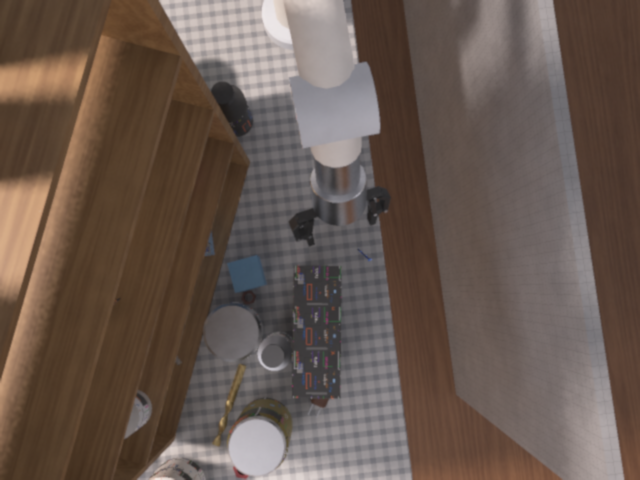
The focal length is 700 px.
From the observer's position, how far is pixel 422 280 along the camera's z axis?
1.966 metres

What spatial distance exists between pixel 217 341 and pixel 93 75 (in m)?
0.539

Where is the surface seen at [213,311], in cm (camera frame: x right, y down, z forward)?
(-15.4, 10.4, 101.6)

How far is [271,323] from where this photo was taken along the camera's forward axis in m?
1.047

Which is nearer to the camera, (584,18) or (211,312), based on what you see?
(211,312)

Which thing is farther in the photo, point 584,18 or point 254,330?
point 584,18

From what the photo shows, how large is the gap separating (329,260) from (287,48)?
1.079 ft

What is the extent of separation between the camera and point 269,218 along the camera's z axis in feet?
3.472

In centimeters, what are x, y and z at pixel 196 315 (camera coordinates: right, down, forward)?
(-18.3, 11.2, 103.9)

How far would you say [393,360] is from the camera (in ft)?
3.423

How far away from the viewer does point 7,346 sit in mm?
373

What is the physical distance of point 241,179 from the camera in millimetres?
1053

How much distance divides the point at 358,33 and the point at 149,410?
1.445 metres

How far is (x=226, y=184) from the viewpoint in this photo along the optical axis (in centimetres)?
105.2

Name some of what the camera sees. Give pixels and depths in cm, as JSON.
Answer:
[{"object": "box", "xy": [316, 332], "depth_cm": 82.6}]

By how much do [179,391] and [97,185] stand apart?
0.557 metres

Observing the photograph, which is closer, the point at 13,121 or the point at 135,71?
the point at 13,121

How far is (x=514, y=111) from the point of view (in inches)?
43.29
